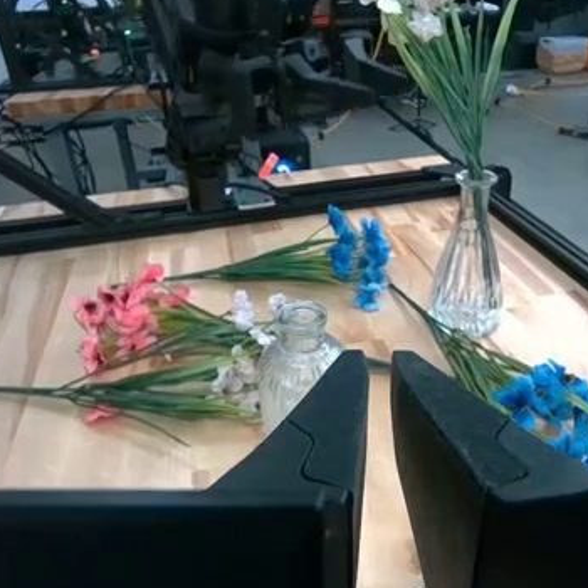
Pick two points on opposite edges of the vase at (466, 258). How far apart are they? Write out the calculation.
Physical size ~ 12.6 cm
Opposite edges: (466, 172), (466, 331)
Size in the image = 331 - 172 = 159 px
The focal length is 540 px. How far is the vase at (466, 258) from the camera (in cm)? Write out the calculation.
Depth = focal length * physical size / size in the image = 540 * 12.6 / 159 = 42.8 cm
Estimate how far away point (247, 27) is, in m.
0.422
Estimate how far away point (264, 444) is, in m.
0.067
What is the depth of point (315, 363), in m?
0.301
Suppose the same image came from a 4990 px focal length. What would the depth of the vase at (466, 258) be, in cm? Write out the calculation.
Depth = focal length * physical size / size in the image = 4990 * 12.6 / 159 = 395.4 cm
